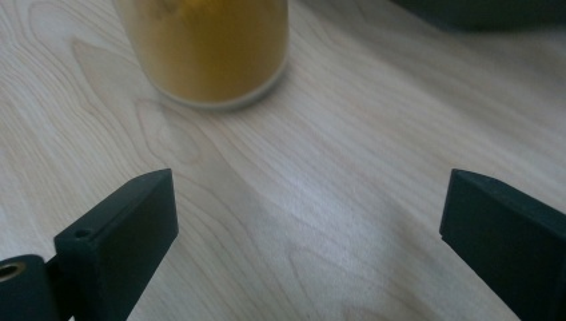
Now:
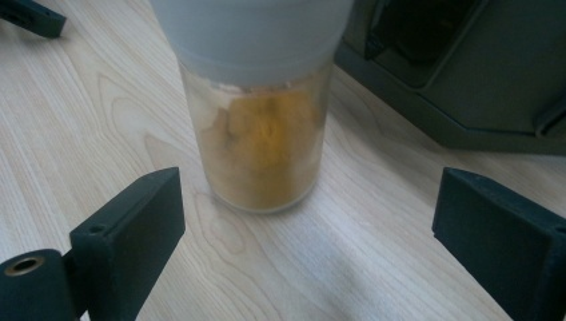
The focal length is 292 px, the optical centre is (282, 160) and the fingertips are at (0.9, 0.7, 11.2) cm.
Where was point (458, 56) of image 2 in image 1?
out of view
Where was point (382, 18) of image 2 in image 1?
out of view
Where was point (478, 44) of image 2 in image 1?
out of view
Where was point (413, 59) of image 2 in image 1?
out of view
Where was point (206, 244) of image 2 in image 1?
[150, 155]
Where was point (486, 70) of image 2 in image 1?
out of view
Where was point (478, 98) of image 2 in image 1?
out of view
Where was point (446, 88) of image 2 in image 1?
out of view
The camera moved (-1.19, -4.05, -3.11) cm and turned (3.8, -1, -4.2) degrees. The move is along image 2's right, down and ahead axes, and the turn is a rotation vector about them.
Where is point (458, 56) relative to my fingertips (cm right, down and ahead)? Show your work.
Match in image 1: out of view, so can't triangulate
Estimated depth ~ 12.8 cm
Right of the camera = (x - centre x) * depth / focal length = (458 - 282) * 12.8 / 292 = 7.7 cm
Down from the camera = (y - centre y) * depth / focal length = (56 - 160) * 12.8 / 292 = -4.6 cm
Offset = (right, down, depth) - fingertips = (7.7, -4.6, 12.8) - (0.9, 0.7, 11.2) = (6.8, -5.3, 1.6) cm
Between the fingers? no
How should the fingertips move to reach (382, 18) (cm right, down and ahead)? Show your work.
Match in image 1: out of view, so can't triangulate
Estimated depth ~ 14.6 cm
Right of the camera = (x - centre x) * depth / focal length = (382 - 282) * 14.6 / 292 = 5.0 cm
Down from the camera = (y - centre y) * depth / focal length = (18 - 160) * 14.6 / 292 = -7.1 cm
Offset = (right, down, depth) - fingertips = (5.0, -7.1, 14.6) - (0.9, 0.7, 11.2) = (4.1, -7.8, 3.4) cm
Between the fingers? no
